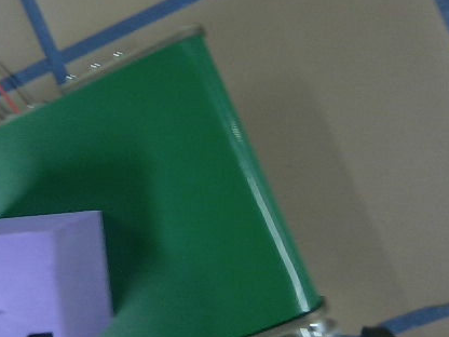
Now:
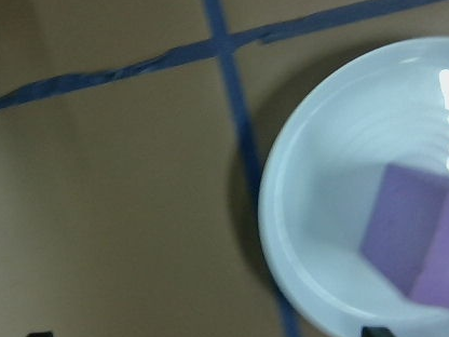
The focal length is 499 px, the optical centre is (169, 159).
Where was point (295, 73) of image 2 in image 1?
out of view
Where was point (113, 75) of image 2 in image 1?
out of view
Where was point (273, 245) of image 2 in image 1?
out of view
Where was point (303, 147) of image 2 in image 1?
out of view
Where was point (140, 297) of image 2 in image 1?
out of view
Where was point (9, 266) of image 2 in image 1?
out of view
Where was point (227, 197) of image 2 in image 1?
out of view
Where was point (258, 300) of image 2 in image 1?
out of view
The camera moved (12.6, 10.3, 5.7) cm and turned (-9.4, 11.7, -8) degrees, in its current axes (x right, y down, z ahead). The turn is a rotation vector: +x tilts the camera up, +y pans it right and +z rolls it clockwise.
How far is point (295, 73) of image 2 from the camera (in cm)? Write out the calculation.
In image 1: out of view, so can't triangulate
Depth ≈ 28.7 cm
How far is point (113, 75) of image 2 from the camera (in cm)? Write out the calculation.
In image 1: out of view, so can't triangulate
Depth ≈ 28.4 cm
